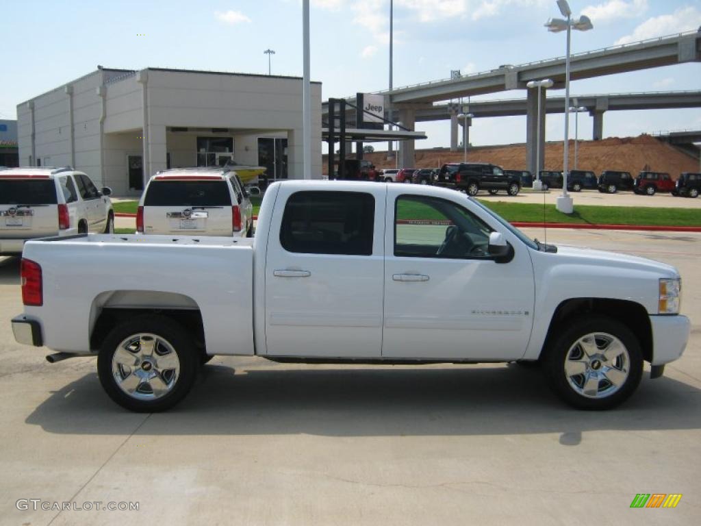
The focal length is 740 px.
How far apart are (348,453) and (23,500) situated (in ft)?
6.80

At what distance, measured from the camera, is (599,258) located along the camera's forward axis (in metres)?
6.13

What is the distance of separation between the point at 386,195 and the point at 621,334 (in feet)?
7.22

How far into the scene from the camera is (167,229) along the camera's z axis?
1297cm

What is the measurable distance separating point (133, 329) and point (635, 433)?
13.0 feet

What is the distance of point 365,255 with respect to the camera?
5.91 metres

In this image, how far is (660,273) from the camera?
6.07m

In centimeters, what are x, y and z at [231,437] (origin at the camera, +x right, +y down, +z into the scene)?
(-88, 129, 550)

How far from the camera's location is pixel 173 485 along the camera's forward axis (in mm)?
4609

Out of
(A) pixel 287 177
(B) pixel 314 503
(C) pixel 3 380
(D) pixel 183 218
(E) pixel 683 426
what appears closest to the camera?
(B) pixel 314 503

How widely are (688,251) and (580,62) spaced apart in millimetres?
57588

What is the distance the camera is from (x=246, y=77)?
126ft

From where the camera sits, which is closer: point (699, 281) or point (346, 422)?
point (346, 422)

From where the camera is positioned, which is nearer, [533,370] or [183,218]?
[533,370]

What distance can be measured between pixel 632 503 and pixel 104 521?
3.06m

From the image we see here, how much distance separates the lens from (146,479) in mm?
4711

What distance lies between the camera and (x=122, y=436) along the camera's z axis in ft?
18.0

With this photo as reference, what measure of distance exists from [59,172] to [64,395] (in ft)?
25.3

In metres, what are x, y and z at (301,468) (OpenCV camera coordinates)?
(-0.32, 1.35, 4.89)

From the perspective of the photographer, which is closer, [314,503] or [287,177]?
[314,503]

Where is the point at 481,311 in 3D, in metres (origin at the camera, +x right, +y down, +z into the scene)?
(1.04, 0.38, 5.90)

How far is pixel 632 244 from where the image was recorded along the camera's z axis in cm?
2036

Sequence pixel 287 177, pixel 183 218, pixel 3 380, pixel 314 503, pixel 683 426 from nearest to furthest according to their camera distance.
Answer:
pixel 314 503
pixel 683 426
pixel 3 380
pixel 183 218
pixel 287 177
